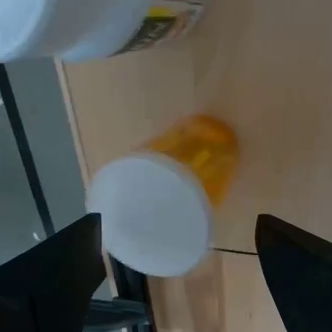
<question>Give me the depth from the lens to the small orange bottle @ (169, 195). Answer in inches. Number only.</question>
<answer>3.8</answer>
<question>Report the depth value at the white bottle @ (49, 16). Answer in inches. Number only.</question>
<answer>2.6</answer>
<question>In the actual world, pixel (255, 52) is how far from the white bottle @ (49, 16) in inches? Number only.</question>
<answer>3.7</answer>
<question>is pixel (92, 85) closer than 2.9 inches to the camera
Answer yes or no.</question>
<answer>No.</answer>
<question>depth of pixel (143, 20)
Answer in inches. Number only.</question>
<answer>3.8</answer>
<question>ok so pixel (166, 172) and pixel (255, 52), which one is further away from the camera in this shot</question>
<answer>pixel (255, 52)</answer>
